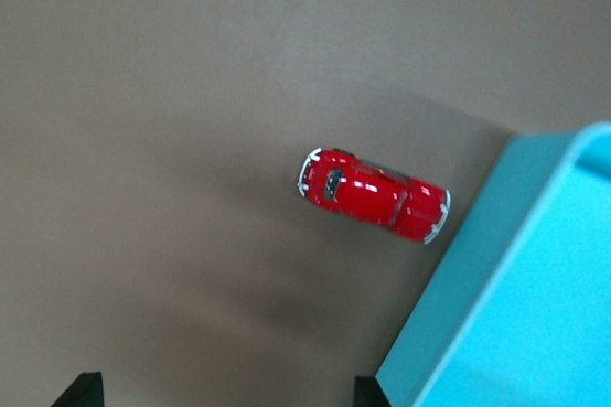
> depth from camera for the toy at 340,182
30.3 centimeters
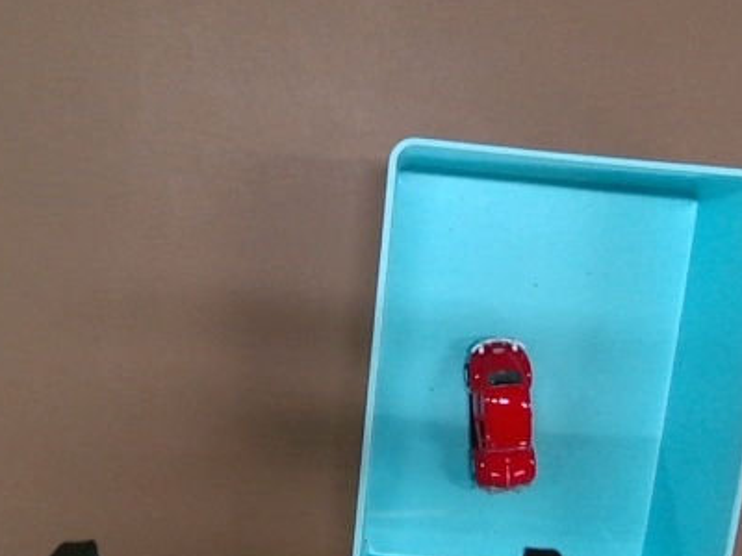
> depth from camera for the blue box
52.7 centimeters
